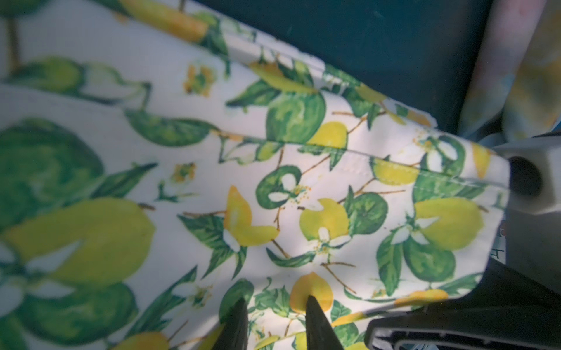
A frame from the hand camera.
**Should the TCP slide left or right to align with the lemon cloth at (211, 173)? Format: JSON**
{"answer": "left"}

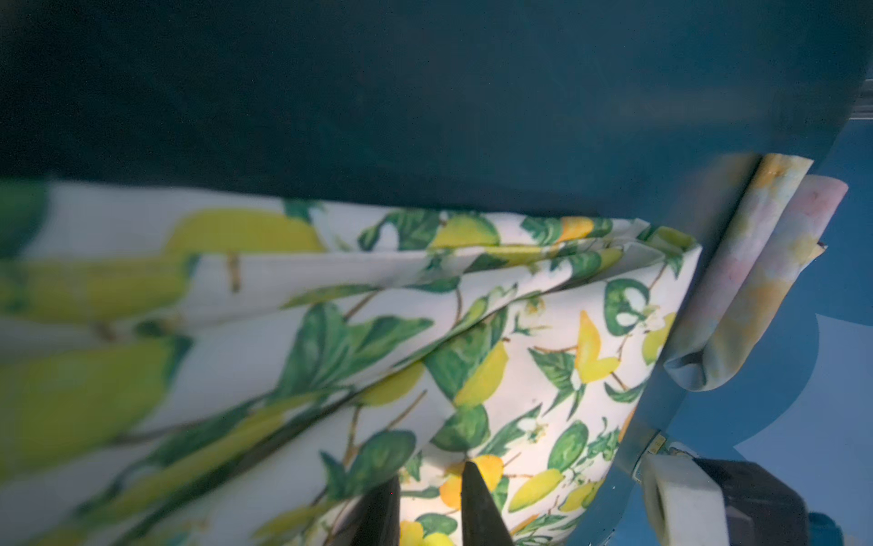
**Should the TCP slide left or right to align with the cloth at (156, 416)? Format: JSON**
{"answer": "left"}

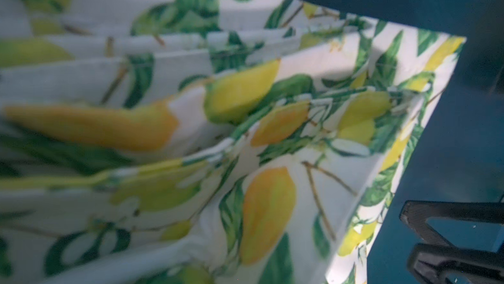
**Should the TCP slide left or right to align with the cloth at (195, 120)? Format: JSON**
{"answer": "left"}

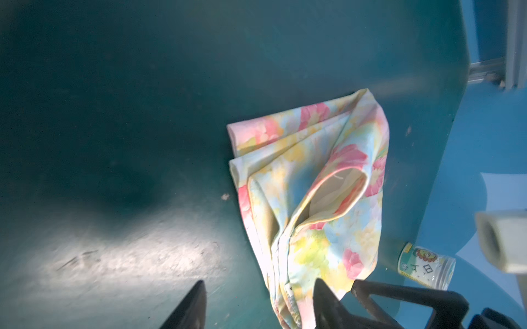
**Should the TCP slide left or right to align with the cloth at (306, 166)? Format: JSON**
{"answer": "right"}

